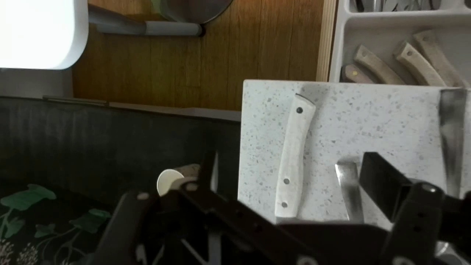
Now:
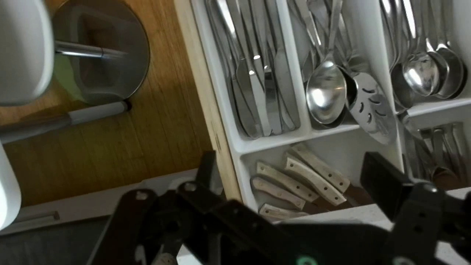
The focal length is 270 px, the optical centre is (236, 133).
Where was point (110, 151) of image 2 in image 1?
[171, 73]
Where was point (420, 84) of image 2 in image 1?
out of view
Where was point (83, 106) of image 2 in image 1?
[160, 19]
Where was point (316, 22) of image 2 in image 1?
out of view
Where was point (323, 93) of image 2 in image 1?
out of view
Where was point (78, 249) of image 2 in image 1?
[118, 134]
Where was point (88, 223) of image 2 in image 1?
[134, 111]
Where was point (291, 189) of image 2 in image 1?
hidden
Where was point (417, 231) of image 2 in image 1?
on the gripper
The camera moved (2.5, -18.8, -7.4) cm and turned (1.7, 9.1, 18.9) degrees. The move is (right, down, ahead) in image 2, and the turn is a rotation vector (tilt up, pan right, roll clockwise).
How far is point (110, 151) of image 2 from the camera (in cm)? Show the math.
Match in image 1: (171, 73)
Lens distortion: small
Corrected for the turn = (171, 73) rotated by (-1.7, -9.1, -18.9) degrees = (109, 111)
Parallax in y = 111 - 151 = -40 px
Pixels from centre = 111 - 133 = -22 px
Depth = (focal length · move down - pixels from centre · move ahead) / parallax = (270 · (-18.8) - (-22) · (-7.4)) / (-40) = (-5076 - 162.8) / (-40) = -5238.8 / (-40) = 131.0 cm
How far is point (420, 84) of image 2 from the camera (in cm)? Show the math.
Match in image 1: out of view, so can't triangulate
Depth by eye ≈ 38.2 cm
